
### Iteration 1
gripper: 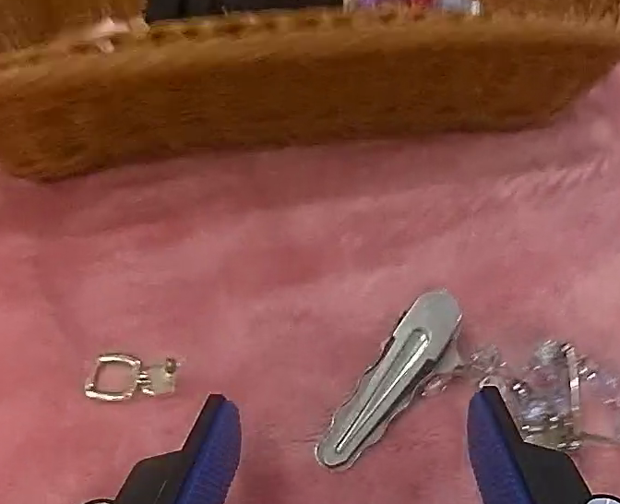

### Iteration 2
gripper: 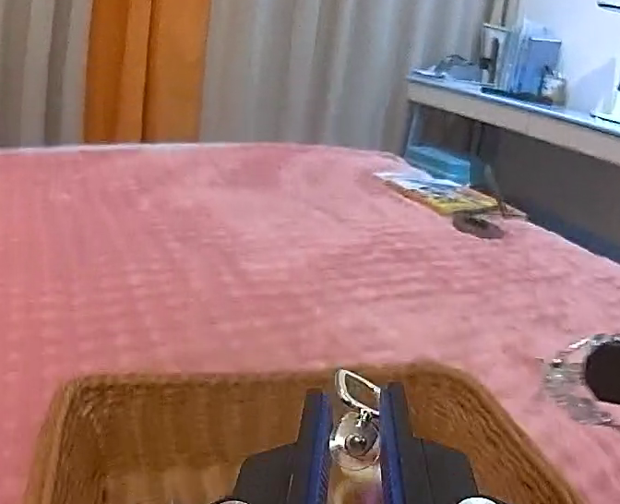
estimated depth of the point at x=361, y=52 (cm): 214
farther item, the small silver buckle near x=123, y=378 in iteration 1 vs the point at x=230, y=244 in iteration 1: point at x=230, y=244 in iteration 1
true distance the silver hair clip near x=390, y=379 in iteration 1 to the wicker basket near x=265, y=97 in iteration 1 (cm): 10
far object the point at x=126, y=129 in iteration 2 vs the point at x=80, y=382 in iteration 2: point at x=126, y=129 in iteration 2
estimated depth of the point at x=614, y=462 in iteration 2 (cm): 38
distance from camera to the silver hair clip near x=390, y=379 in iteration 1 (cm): 14
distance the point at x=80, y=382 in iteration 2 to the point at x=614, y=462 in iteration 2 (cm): 40
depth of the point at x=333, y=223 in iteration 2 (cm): 88
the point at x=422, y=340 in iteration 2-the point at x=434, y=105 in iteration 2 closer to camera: point at x=422, y=340 in iteration 2
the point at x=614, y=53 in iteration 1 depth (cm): 18
